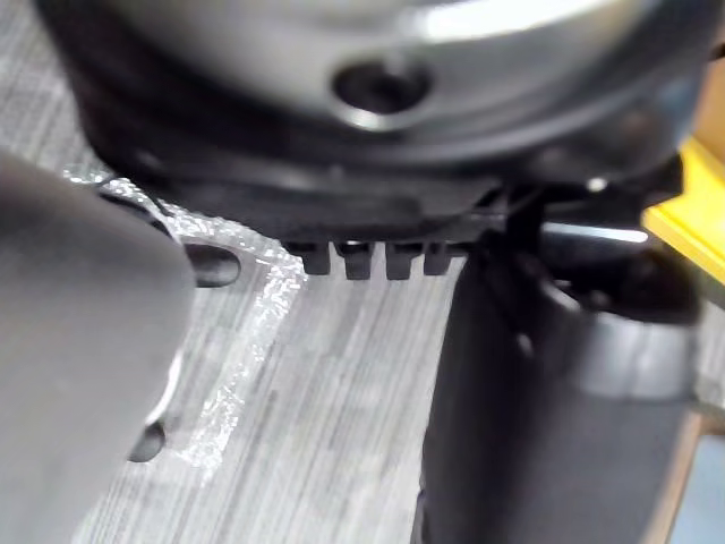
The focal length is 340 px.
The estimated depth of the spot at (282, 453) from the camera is 67.2 centimeters.
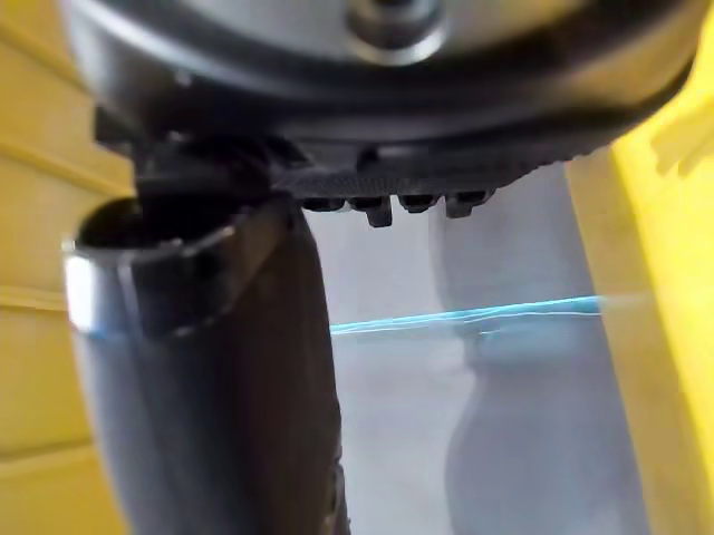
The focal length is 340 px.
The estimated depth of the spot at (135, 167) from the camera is 6.2 centimeters.
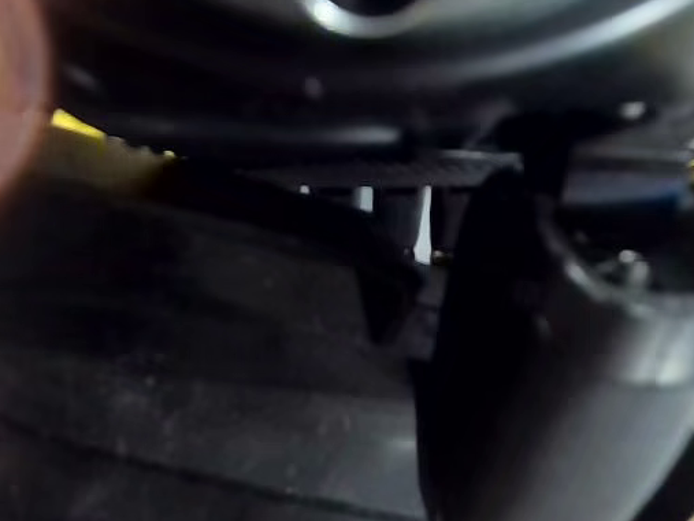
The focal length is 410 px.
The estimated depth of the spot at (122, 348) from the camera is 7.7 centimeters.
